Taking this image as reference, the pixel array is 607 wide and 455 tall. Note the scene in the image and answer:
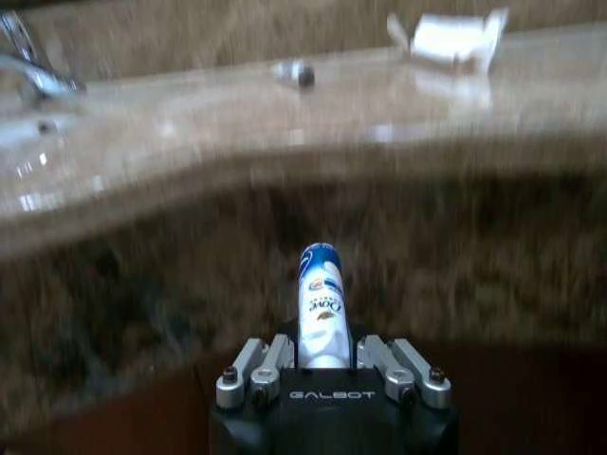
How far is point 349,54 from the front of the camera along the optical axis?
60.2 cm

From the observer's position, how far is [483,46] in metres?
0.455

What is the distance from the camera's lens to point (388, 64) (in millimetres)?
540

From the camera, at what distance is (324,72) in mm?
542

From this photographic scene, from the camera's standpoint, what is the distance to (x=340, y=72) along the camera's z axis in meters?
0.535

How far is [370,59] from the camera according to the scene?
1.889 feet

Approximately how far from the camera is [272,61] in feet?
2.074

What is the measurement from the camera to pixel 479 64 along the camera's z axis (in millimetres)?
460

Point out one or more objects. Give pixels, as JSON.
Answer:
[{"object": "white tube", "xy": [320, 307]}]
